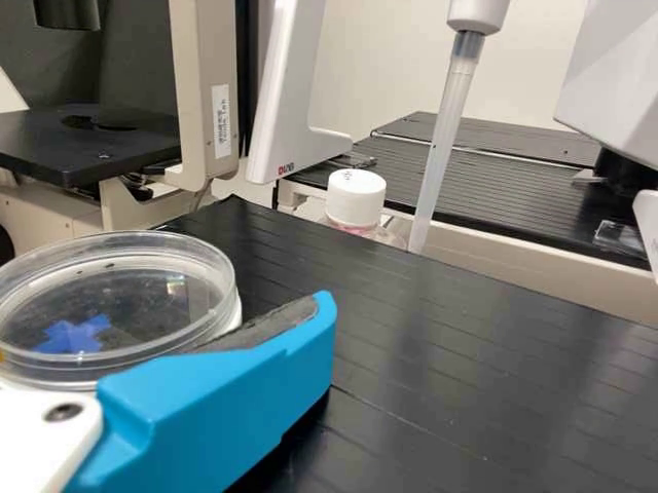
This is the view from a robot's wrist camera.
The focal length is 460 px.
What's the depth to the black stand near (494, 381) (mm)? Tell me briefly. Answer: I'd estimate 145 mm.
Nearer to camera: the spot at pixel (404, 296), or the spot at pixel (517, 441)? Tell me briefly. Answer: The spot at pixel (517, 441).
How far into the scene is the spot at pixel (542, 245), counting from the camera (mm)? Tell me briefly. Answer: It's about 253 mm away.
